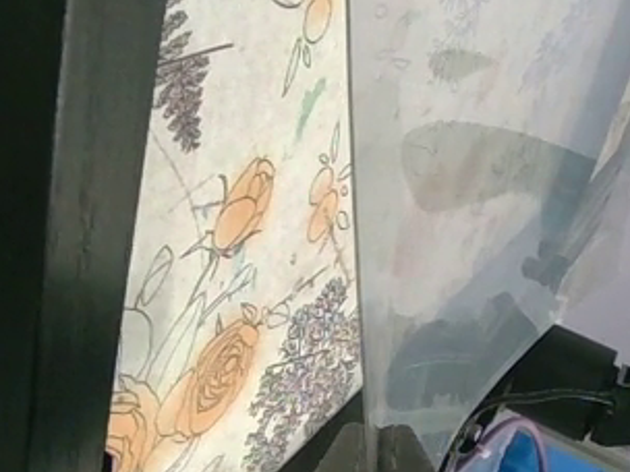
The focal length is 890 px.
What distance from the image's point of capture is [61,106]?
8.7cm

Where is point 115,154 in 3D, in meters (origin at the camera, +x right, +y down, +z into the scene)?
(-0.021, -0.008, 0.097)

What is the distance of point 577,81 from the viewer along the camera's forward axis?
0.408m

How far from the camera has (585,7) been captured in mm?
366

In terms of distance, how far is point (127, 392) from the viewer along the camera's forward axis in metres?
0.149

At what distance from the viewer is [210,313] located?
16.5 cm

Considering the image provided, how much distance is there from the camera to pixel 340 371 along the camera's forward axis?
25.5 cm

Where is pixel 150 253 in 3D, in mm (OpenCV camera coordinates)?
(-25, 3, 138)

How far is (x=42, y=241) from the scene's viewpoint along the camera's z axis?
92 millimetres

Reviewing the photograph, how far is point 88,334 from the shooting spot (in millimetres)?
106

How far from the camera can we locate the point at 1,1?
3.36 inches
